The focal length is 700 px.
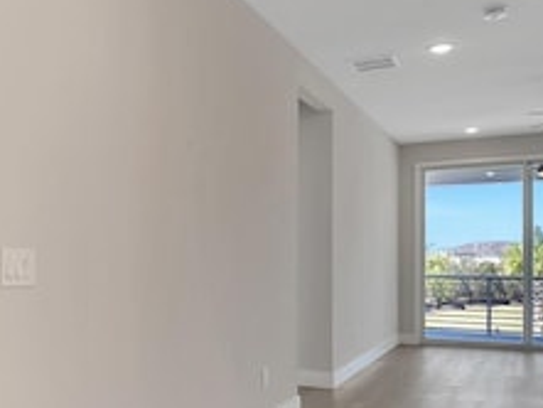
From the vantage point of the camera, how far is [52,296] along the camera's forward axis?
2.43 metres

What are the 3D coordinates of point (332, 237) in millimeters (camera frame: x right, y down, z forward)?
(492, 306, 6561)

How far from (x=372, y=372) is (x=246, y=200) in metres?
3.73

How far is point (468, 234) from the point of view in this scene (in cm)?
1006

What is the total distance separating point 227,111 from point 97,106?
1.39 metres

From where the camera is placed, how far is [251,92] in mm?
4504

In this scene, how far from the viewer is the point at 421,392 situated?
21.1 feet

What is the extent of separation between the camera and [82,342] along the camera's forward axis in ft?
8.52

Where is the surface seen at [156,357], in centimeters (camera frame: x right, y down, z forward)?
(-54, 71, 317)

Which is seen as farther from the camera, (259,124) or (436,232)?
(436,232)

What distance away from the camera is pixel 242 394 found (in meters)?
4.20

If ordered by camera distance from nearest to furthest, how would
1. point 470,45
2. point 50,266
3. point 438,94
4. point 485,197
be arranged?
point 50,266, point 470,45, point 438,94, point 485,197

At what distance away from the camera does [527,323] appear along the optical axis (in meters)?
9.75

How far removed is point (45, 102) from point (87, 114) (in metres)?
0.28

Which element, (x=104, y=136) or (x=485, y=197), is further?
(x=485, y=197)

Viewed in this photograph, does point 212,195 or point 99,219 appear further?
point 212,195

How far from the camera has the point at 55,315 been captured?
244 centimetres

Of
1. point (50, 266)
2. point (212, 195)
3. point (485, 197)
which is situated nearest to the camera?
point (50, 266)

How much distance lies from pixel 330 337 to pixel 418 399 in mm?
865

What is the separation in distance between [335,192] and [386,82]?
107 cm

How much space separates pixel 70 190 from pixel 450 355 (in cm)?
716

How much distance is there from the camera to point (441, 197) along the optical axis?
10.2m

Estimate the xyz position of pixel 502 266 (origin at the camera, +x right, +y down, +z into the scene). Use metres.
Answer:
(2.84, 0.83, 9.93)
